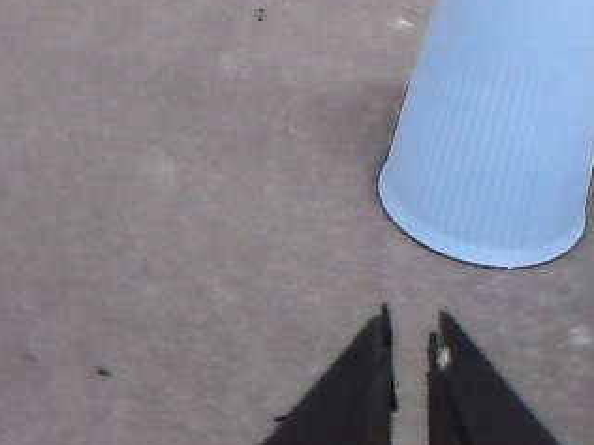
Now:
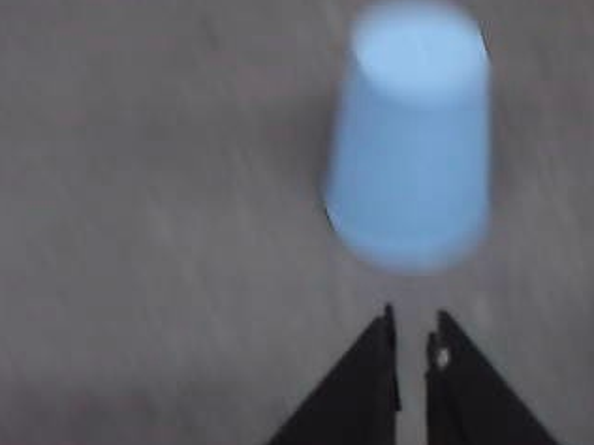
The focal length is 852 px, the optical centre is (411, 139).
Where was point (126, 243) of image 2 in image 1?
[121, 190]
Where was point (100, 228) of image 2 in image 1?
[92, 170]
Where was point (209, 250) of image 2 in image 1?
[225, 213]
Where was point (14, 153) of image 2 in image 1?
[8, 85]
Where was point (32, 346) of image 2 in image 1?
out of view
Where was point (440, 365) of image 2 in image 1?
on the gripper
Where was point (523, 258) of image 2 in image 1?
out of view
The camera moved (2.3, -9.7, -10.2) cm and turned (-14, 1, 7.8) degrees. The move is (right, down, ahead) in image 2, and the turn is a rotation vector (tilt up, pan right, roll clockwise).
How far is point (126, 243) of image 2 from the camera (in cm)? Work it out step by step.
Same point in image 1: (121, 190)
Lens distortion: small
Without the rotation = (121, 190) rotated by (14, -1, -7.8) degrees = (97, 21)
Shift in y = 21 - 243 = -222 px
Pixels from centre = 21 - 139 = -118 px
Depth = (focal length * move down - pixels from centre * move ahead) / shift = (852 * (-9.7) - (-118) * (-10.2)) / (-222) = (-8264.4 - 1203.6) / (-222) = -9468 / (-222) = 42.6 cm
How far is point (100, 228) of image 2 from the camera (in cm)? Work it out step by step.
Same point in image 1: (92, 170)
Lens distortion: small
Without the rotation = (92, 170) rotated by (14, -1, -7.8) degrees = (63, 5)
Shift in y = 5 - 228 = -223 px
Pixels from centre = 5 - 139 = -134 px
Depth = (focal length * move down - pixels from centre * move ahead) / shift = (852 * (-9.7) - (-134) * (-10.2)) / (-223) = (-8264.4 - 1366.8) / (-223) = -9631.2 / (-223) = 43.2 cm
